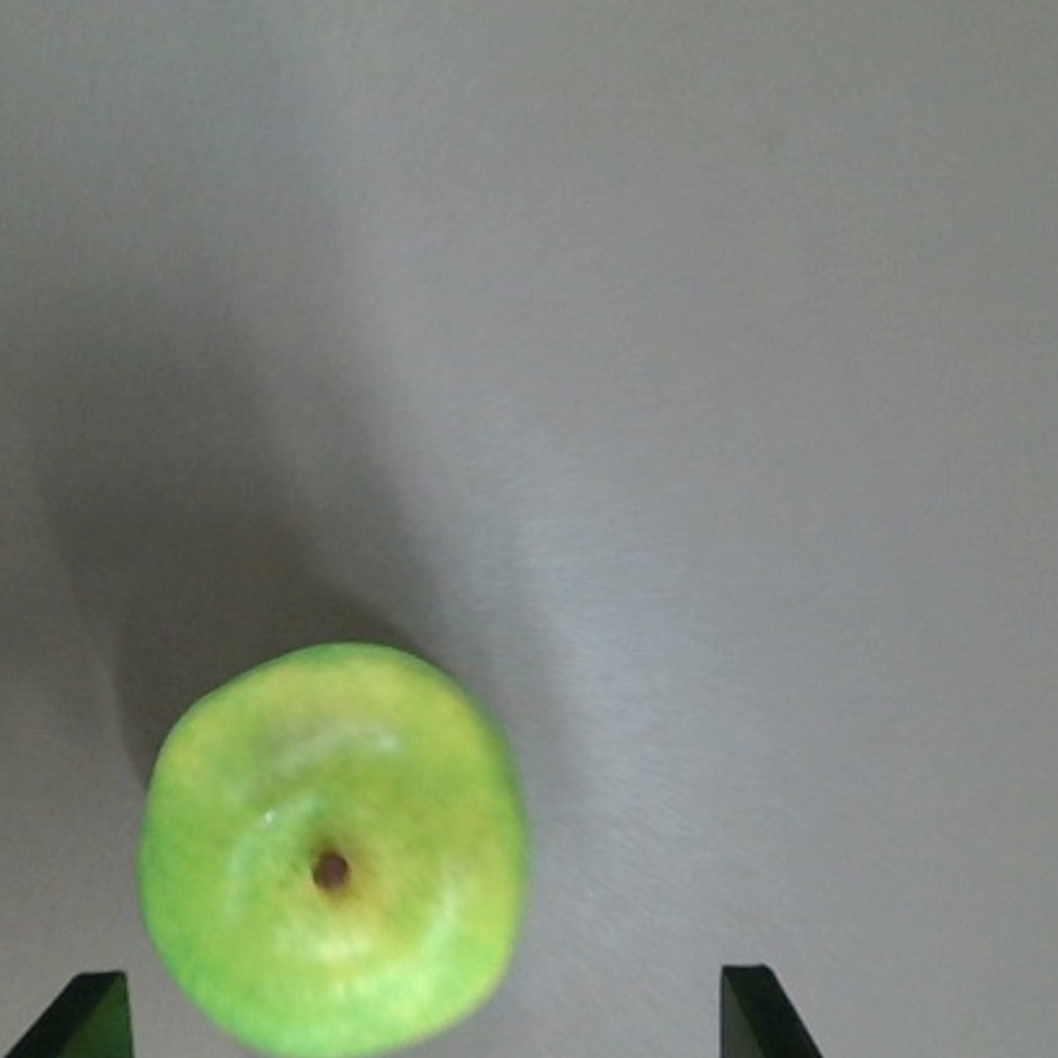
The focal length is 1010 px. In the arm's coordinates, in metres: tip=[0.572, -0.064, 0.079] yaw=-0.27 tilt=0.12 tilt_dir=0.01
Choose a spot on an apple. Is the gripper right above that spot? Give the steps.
Apple: at (332, 854)
Where the gripper would land: (425, 977)
Gap right in the image ≈ -0.015 m
Gap up in the image ≈ 0.022 m
Image right, in the arm's axes = (cos(yaw), sin(yaw)) = (cos(-0.27), sin(-0.27)) = (0.964, -0.267)
Image up, in the arm's axes = (-sin(yaw), cos(yaw)) = (0.267, 0.964)
Move = gap right × image right + gap up × image up = -0.015 × (0.964, -0.267) + 0.022 × (0.267, 0.964) = (-0.009, 0.025) m
Target = tip + move = (0.572, -0.064) + (-0.009, 0.025) = (0.563, -0.039) m
Distance to move = √((-0.009)² + 0.025²) = 0.027 m
Lined up (within 0.02 m)? 0.027 ≥ 0.02, so no
